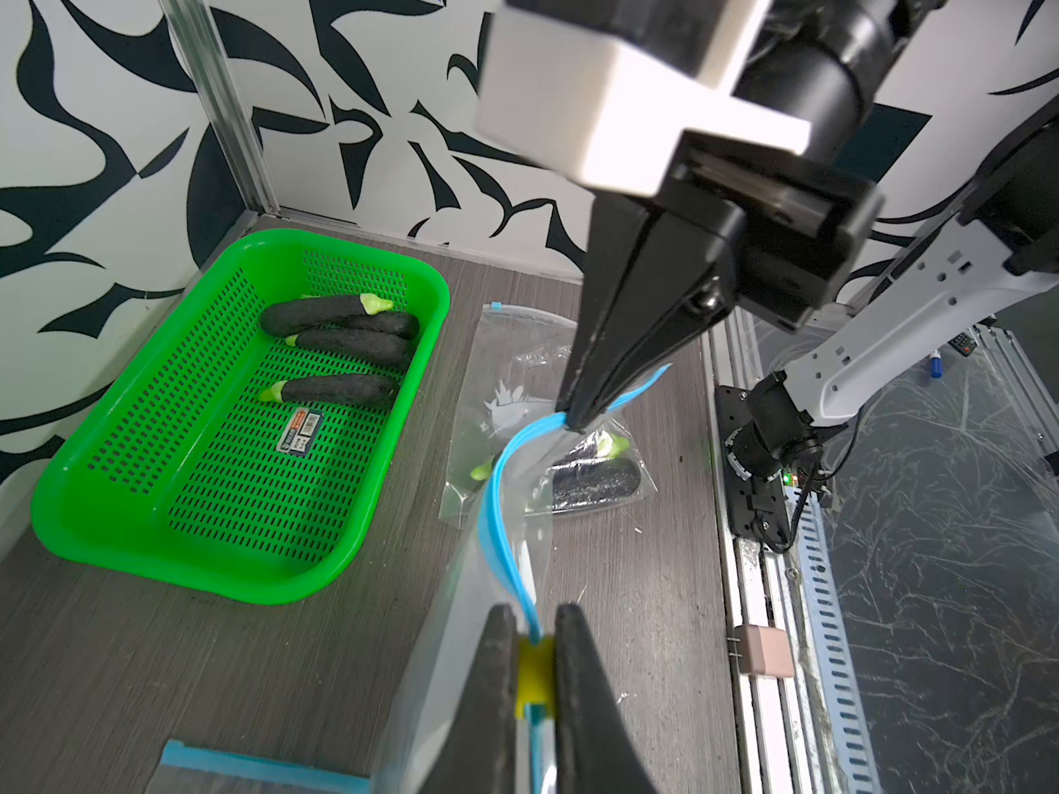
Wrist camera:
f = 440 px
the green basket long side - 37 cm.
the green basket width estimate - 26 cm.
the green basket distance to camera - 37 cm.
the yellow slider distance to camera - 8 cm.
